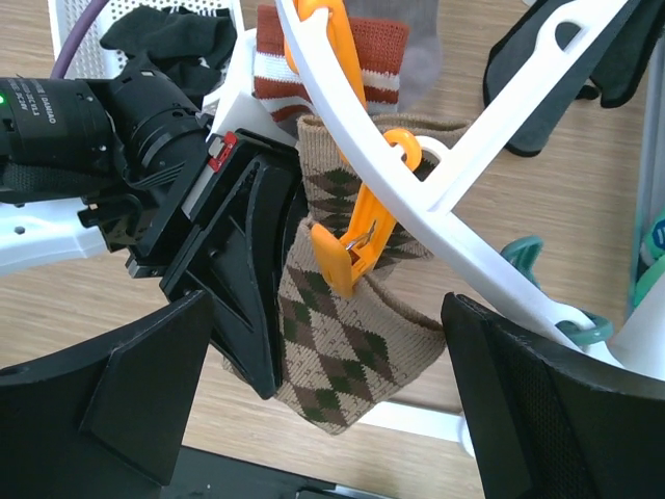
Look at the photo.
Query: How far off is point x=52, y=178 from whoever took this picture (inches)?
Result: 8.3
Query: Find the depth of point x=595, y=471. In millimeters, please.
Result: 66
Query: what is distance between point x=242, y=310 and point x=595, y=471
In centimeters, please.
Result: 17.4
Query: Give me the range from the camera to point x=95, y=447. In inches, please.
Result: 3.0
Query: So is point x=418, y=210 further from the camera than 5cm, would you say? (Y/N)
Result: Y.
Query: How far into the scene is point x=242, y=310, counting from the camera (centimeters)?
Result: 21.4
